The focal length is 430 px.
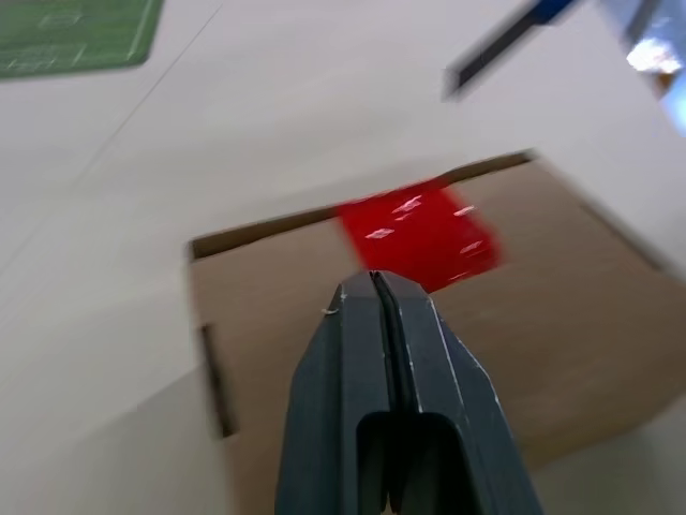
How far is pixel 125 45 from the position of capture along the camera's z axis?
422 millimetres

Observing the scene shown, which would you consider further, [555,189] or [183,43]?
[183,43]

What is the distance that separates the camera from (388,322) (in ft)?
0.236

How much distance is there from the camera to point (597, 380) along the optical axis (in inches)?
3.88

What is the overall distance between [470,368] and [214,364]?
74mm

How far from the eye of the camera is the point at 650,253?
129 mm

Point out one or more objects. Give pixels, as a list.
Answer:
- tape (420, 233)

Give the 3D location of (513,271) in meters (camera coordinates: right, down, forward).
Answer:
(0.051, 0.004, 0.126)

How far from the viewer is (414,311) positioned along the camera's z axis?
7.2cm

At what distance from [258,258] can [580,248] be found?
10.2cm

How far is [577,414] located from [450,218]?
0.072 meters

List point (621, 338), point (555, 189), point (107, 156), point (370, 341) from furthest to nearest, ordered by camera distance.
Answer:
point (107, 156) → point (555, 189) → point (621, 338) → point (370, 341)

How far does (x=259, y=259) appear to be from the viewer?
0.138 metres

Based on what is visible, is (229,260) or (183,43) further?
(183,43)

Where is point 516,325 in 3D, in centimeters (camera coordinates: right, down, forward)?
(4.6, 1.7, 11.1)

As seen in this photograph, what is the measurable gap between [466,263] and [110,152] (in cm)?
28.0

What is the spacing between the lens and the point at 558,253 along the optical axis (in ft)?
0.428

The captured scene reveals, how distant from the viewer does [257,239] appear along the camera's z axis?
146mm
